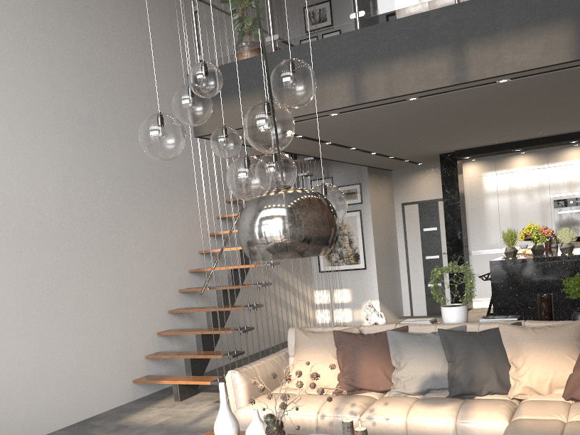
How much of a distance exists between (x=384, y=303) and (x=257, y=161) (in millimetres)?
7570

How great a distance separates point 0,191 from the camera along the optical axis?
221 inches

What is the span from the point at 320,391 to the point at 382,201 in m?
7.78

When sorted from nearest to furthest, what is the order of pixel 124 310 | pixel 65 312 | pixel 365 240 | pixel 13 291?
pixel 13 291 < pixel 65 312 < pixel 124 310 < pixel 365 240

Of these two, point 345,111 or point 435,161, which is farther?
point 435,161

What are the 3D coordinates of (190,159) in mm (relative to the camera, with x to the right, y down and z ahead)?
(-1261, -718, 8090)

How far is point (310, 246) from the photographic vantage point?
184 cm

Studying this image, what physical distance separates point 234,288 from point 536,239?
3334 mm

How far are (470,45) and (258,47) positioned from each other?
2198mm

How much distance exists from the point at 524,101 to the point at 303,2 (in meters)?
2.26

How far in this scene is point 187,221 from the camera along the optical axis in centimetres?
788

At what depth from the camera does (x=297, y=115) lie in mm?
5688

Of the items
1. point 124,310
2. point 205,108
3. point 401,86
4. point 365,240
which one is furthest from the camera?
point 365,240

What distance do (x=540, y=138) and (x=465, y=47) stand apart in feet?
14.1

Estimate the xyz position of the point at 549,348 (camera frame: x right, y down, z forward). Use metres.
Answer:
(1.71, 0.86, 3.97)

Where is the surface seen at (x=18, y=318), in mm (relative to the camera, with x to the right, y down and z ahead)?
(-2424, 902, 5574)

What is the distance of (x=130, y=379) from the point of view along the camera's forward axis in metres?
6.65

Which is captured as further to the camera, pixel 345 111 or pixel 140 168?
pixel 140 168

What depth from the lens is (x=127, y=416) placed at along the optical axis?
6000 millimetres

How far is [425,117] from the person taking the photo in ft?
20.8

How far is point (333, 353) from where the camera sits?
4744 millimetres

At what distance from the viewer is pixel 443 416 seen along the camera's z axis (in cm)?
379

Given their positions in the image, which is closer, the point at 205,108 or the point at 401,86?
the point at 205,108
